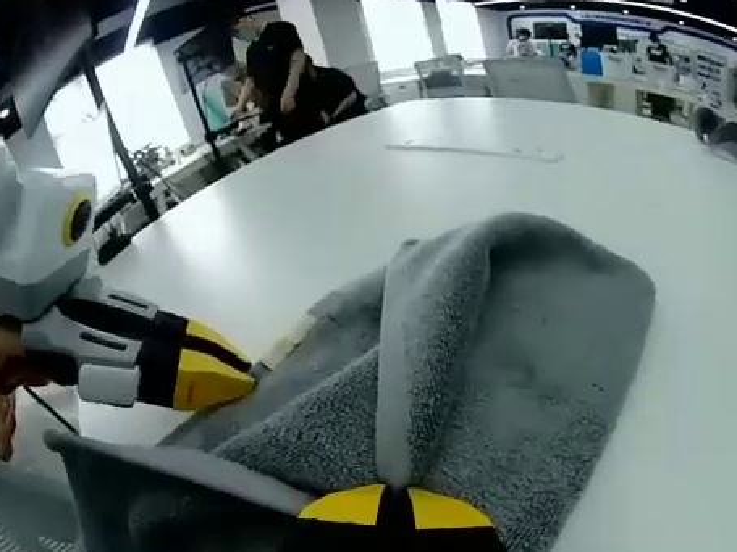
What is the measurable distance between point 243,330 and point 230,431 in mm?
102

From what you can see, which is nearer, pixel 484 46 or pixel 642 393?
pixel 642 393

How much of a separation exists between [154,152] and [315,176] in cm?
287.3

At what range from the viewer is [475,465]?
104 millimetres

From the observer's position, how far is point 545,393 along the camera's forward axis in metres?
0.122

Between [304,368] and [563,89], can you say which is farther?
[563,89]

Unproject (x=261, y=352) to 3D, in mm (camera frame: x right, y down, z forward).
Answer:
(-70, 48, 208)

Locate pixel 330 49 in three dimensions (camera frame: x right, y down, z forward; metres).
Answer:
(-0.464, -2.622, 3.263)

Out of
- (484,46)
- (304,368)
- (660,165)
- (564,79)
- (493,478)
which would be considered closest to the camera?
(493,478)

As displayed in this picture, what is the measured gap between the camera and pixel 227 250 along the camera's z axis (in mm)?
373

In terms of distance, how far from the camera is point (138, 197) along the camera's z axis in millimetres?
784

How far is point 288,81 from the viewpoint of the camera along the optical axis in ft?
5.921

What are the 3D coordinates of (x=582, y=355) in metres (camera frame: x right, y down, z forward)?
(0.098, 0.034, 0.131)

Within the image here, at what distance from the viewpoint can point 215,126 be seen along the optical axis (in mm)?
1821

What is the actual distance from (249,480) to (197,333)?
0.099 metres

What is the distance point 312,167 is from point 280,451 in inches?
21.92

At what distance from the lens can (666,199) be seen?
0.856 ft

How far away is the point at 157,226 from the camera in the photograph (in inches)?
25.17

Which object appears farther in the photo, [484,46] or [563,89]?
[484,46]

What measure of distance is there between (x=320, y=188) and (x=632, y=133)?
615 millimetres

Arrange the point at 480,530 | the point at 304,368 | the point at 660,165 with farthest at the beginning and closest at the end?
the point at 660,165 > the point at 304,368 > the point at 480,530

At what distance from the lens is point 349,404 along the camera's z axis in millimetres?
130

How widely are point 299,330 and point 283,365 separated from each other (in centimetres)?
2.5
